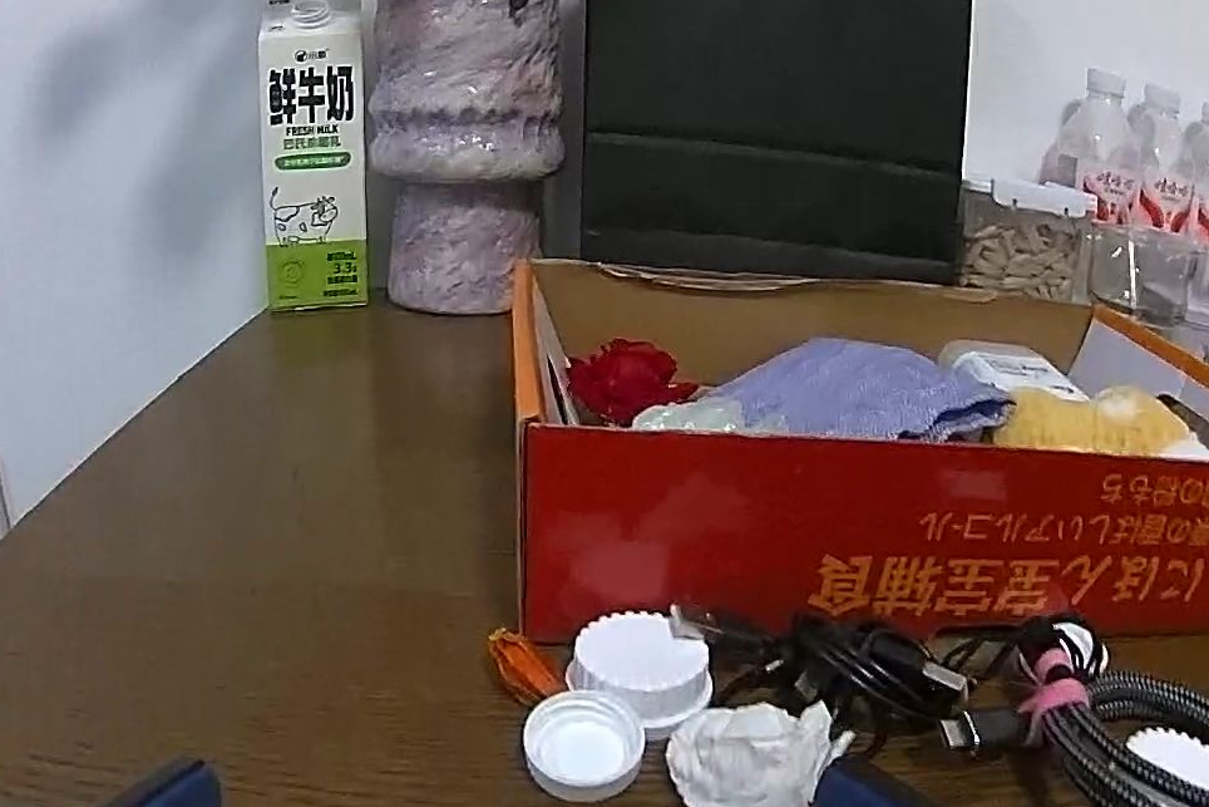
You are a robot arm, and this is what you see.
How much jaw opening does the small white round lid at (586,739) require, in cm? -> 3.0
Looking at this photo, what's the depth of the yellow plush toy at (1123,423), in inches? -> 12.8
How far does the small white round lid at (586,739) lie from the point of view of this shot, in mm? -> 228
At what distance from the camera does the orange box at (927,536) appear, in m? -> 0.259
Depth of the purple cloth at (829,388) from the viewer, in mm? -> 388
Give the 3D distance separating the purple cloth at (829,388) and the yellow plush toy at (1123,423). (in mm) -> 130
